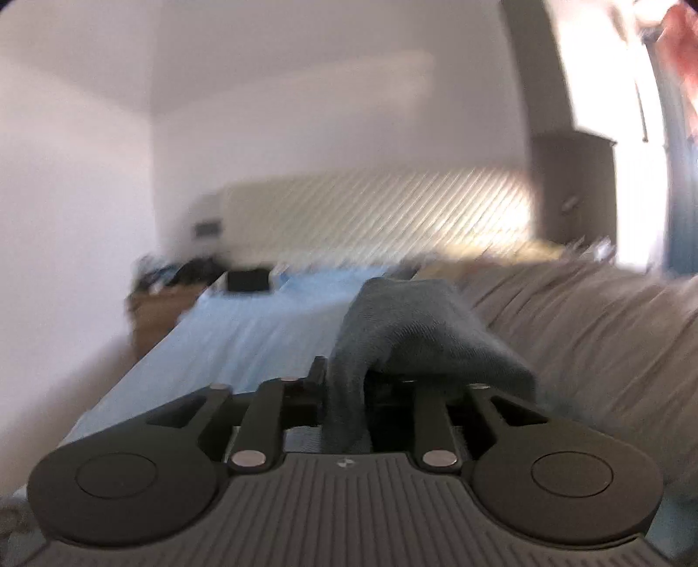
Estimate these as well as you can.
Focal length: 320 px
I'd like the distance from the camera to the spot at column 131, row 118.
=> ~1.26 m.
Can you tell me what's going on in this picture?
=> A black gripper is holding a piece of dark grey cloth in a bedroom, in front of a bed with a light blue sheet, a rumpled greyish-brown cover and a pale padded headboard.
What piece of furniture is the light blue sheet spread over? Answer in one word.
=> Bed
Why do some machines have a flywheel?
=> A flywheel stores rotational energy and helps keep the machine's speed steady.
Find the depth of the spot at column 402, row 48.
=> ~1.49 m.
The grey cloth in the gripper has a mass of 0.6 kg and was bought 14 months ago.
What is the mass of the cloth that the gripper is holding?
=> 0.6 kg
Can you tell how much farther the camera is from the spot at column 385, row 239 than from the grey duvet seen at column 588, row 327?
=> ~1.26 m.
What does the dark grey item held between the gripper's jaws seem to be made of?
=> Soft fabric
